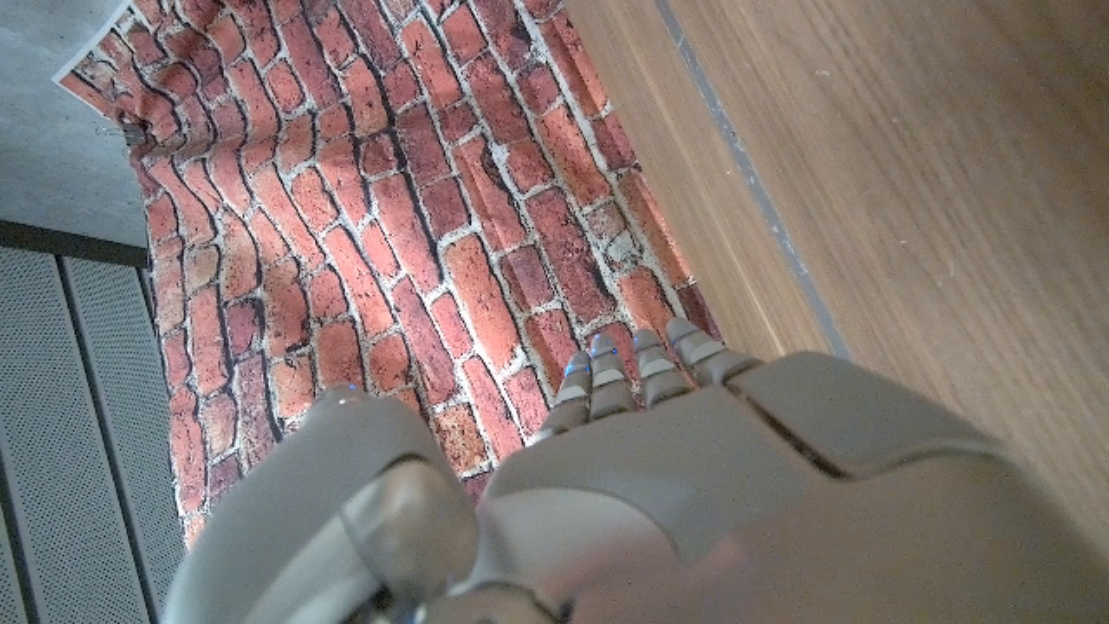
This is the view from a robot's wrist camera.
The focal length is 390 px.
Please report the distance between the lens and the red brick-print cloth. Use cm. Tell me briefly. Roughly 57.8 centimetres.
